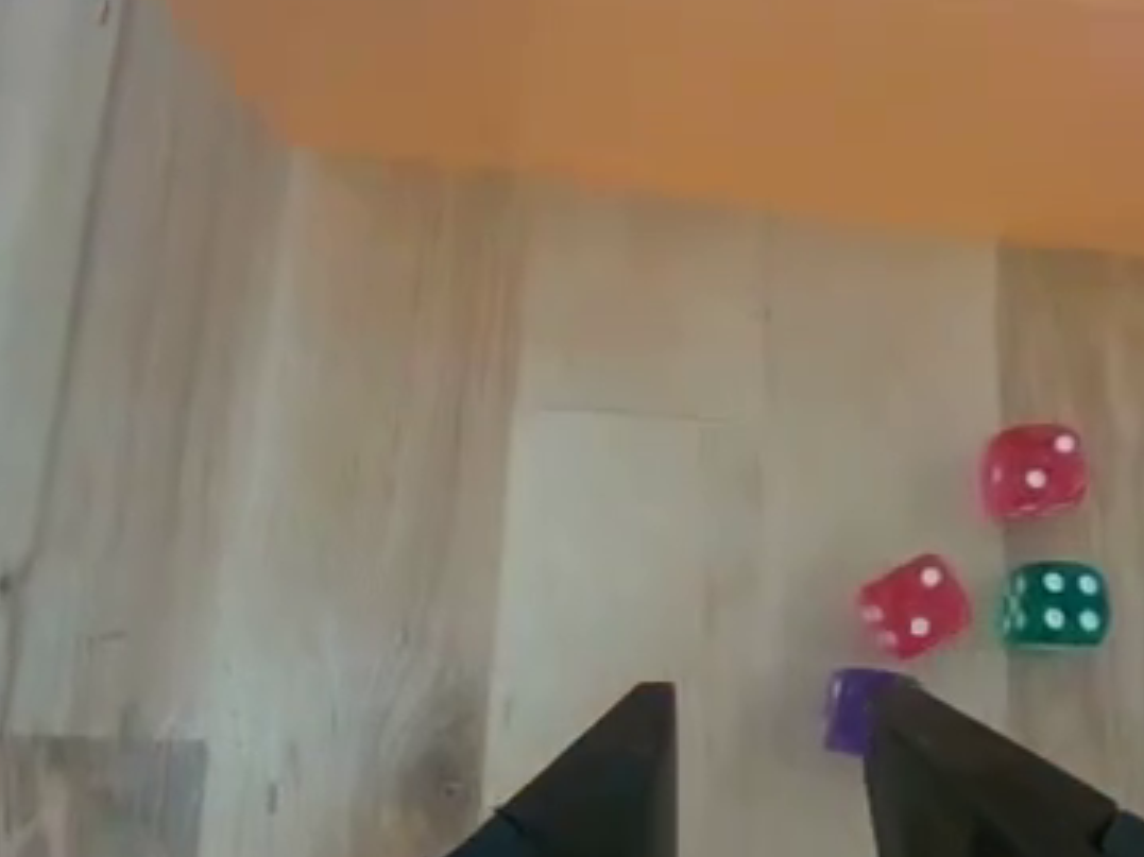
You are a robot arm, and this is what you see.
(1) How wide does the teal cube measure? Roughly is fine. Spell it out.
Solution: Seventeen millimetres.
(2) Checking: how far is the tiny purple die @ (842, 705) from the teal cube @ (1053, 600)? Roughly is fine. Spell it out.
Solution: Thirty-nine millimetres.
